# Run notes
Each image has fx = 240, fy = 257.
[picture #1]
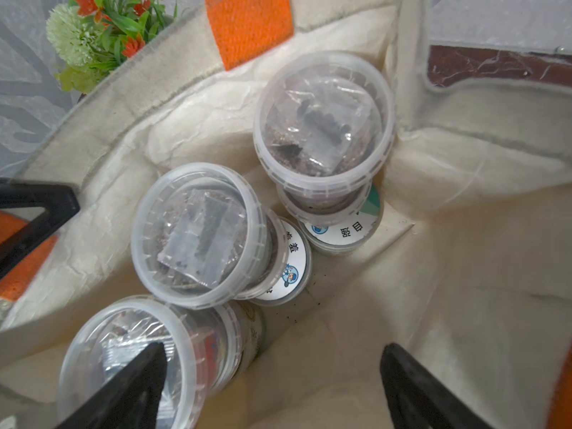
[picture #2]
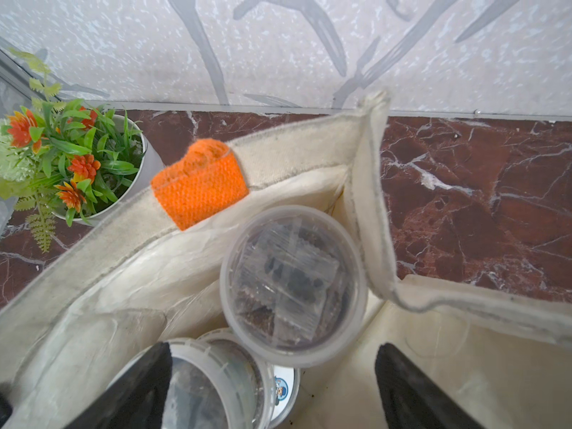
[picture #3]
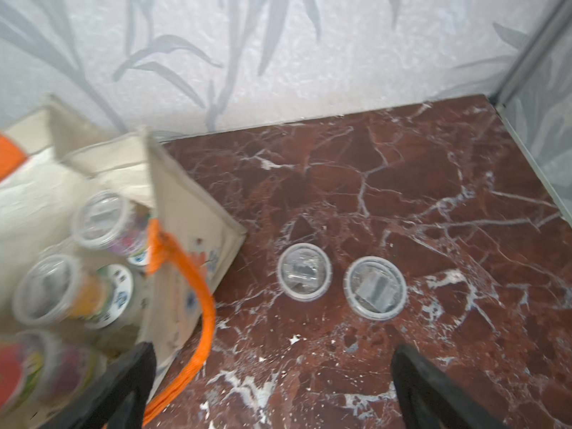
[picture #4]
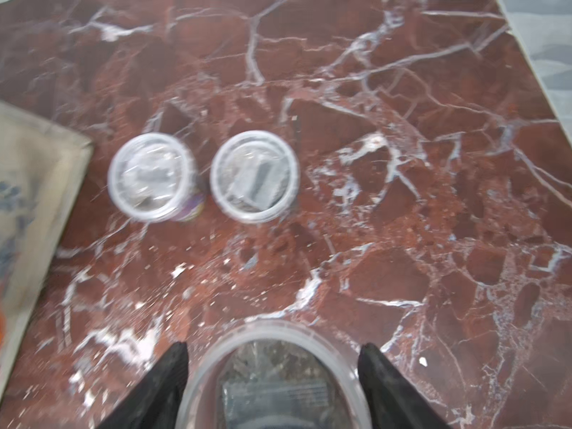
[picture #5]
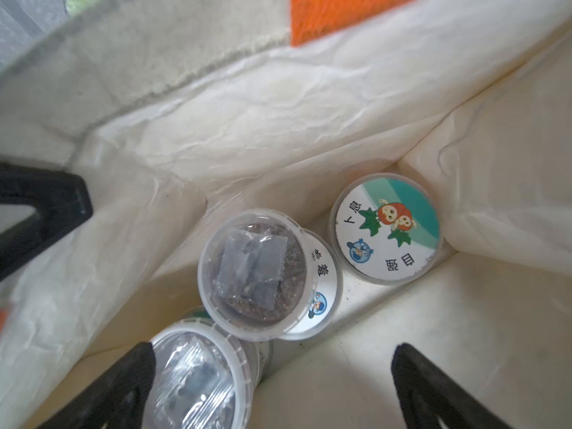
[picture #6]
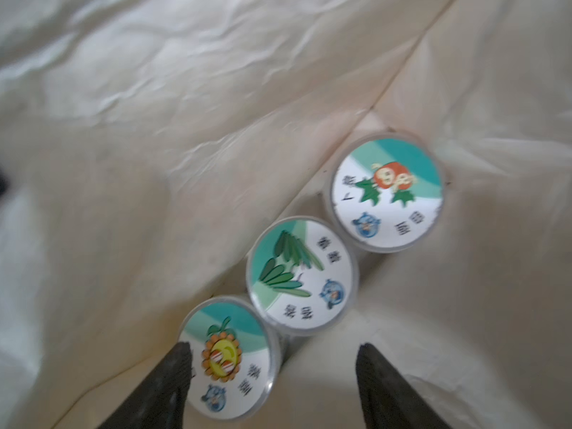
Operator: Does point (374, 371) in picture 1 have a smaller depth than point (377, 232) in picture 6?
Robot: No.
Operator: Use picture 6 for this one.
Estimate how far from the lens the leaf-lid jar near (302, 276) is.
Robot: Around 182 millimeters.
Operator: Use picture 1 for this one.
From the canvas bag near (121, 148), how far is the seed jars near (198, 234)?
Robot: Around 75 millimeters.
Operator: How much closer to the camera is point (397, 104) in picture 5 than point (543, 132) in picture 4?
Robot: 148 millimeters.
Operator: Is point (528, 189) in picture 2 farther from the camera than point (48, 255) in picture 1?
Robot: Yes.
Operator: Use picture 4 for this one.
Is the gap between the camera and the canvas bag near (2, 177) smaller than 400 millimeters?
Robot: Yes.
